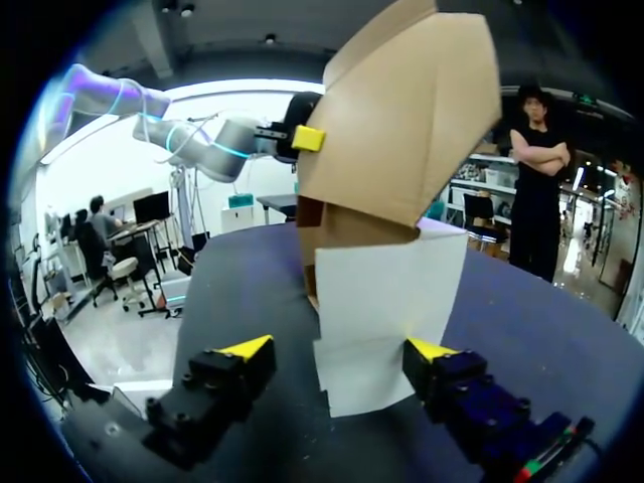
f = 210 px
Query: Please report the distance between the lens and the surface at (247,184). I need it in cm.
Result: 267.7
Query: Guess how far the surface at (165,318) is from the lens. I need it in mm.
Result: 1254
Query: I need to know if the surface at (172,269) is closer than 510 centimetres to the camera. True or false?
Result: True.
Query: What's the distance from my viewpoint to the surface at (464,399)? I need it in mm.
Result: 47
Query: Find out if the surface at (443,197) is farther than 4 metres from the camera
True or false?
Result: False.
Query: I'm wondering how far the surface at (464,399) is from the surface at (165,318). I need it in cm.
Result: 193.6
